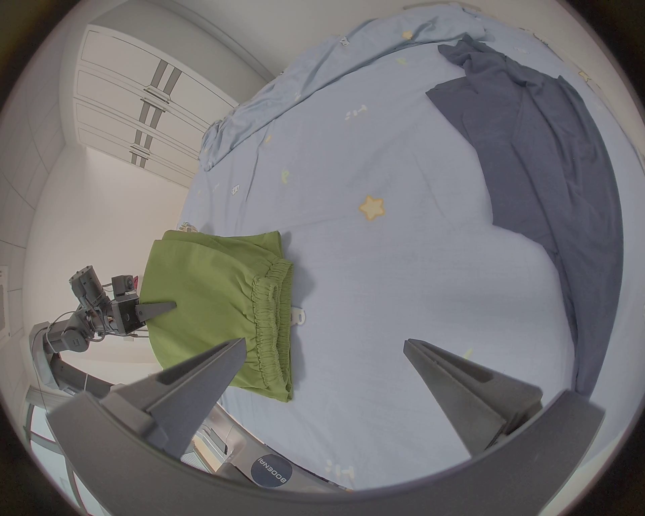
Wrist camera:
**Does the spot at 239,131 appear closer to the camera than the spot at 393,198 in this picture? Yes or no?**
no

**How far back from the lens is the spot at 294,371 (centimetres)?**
approximately 23.5cm

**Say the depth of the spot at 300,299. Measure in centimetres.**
approximately 26.0cm

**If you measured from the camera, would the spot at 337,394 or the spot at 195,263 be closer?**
the spot at 337,394

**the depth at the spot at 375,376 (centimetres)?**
approximately 17.6cm

